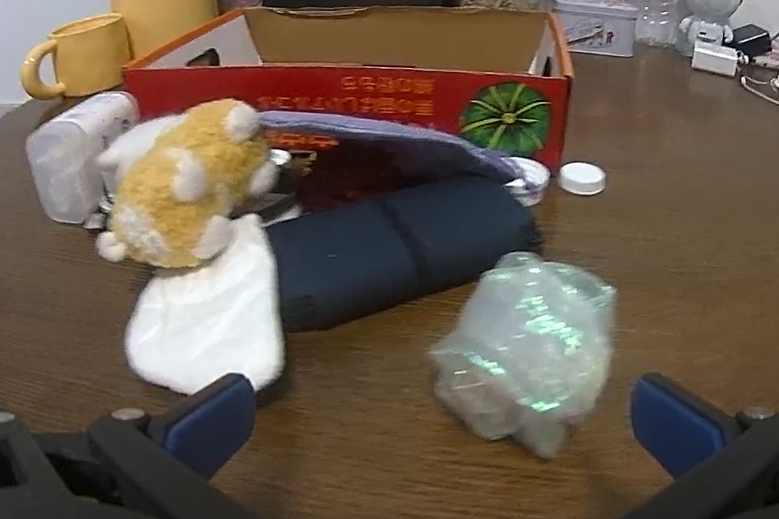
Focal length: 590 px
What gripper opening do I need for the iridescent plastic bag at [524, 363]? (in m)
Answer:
0.057 metres.
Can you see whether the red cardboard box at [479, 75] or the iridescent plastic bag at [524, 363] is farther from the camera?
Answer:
The red cardboard box.
